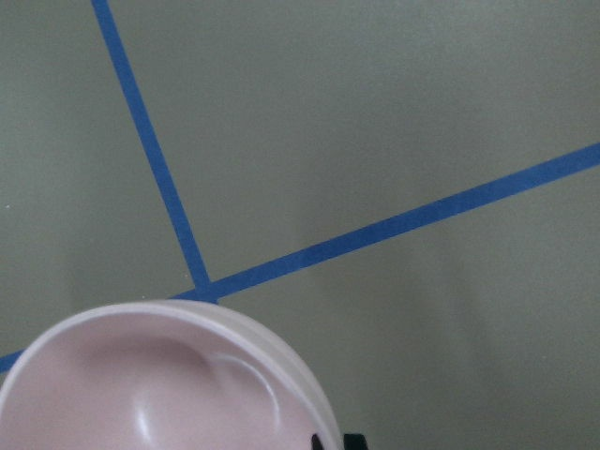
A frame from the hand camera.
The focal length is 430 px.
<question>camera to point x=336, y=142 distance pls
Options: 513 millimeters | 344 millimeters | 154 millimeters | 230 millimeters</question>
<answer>230 millimeters</answer>
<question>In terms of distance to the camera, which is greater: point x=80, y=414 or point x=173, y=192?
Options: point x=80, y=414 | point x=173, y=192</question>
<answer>point x=173, y=192</answer>
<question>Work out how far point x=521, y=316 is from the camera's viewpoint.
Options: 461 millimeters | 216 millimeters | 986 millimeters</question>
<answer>216 millimeters</answer>
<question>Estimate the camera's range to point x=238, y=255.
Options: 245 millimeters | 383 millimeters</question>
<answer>245 millimeters</answer>
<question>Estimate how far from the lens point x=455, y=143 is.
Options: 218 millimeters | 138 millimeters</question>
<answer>218 millimeters</answer>
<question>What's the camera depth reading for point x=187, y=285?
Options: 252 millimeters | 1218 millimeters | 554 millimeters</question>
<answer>252 millimeters</answer>
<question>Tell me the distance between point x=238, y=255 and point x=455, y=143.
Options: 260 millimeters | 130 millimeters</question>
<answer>130 millimeters</answer>
